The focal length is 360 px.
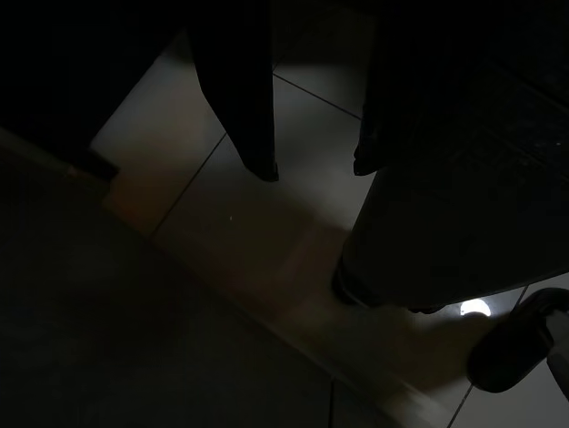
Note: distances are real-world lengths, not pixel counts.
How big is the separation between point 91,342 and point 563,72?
189 millimetres

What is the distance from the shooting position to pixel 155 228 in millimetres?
644

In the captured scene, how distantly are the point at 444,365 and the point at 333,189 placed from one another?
32.4cm

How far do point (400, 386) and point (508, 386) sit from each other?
151 mm

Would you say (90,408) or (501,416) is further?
(501,416)

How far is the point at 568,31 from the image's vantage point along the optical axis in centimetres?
7.5

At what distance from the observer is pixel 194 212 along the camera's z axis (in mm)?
641

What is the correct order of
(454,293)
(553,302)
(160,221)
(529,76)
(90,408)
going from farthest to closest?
(160,221)
(553,302)
(454,293)
(90,408)
(529,76)

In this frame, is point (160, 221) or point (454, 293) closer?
point (454, 293)

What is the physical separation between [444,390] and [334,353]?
168 millimetres

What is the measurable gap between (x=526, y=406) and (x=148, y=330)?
1.820 ft

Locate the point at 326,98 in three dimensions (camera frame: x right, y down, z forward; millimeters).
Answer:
(77, -211, 664)

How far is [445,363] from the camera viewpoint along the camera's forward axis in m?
0.532

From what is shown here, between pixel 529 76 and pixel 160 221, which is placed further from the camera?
pixel 160 221

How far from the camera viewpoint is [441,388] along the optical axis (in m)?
0.524

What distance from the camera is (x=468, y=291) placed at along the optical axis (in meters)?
0.161

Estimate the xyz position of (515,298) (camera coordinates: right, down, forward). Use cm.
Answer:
(35.3, 12.8, 53.9)

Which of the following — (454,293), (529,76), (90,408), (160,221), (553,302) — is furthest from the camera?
(160,221)

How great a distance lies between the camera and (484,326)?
21.12 inches

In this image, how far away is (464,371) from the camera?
1.727ft

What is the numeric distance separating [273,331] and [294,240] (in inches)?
5.88

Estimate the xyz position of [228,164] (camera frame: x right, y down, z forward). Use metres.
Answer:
(-0.102, -0.090, 0.655)

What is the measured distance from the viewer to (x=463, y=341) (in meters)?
0.536
